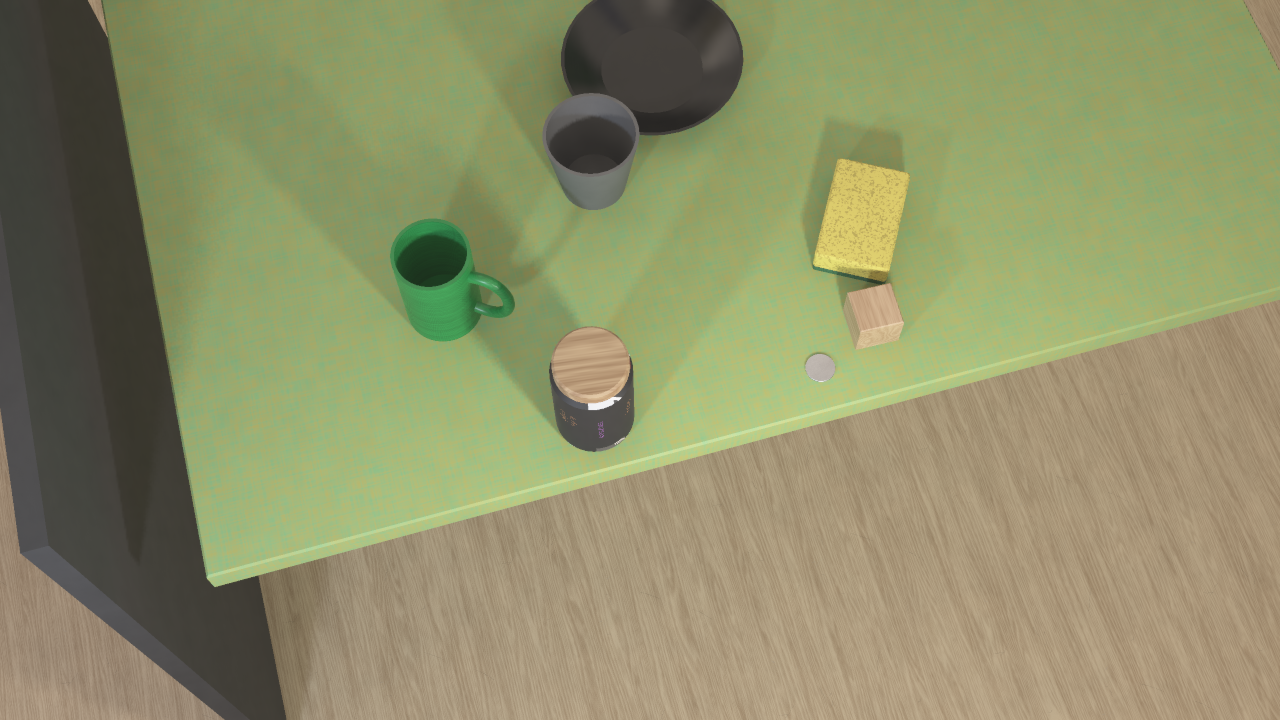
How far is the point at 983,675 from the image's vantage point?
1.970 meters

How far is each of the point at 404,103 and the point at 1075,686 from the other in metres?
1.073

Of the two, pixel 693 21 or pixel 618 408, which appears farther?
pixel 693 21

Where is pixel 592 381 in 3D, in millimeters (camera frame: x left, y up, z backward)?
(37, -17, -1261)

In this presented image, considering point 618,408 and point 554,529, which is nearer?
point 618,408

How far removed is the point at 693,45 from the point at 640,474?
70.8 centimetres

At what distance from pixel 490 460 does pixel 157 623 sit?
1.085 ft

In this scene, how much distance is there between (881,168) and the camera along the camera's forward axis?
1439mm

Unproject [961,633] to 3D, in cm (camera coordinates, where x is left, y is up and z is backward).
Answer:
(-39.1, -33.3, -199.1)

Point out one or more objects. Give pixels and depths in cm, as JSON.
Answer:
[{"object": "mug", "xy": [436, 265], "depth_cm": 141.1}, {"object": "cup", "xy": [591, 148], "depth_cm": 146.8}]

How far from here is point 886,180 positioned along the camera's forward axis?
143.4cm

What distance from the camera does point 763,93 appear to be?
1504mm

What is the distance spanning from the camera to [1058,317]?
4.633 feet

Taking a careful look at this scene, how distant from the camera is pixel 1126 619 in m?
1.997

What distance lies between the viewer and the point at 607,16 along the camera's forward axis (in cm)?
152.1

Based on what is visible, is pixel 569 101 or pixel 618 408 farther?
pixel 569 101

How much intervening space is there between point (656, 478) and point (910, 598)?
348 mm

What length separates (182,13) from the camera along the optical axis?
154.3cm
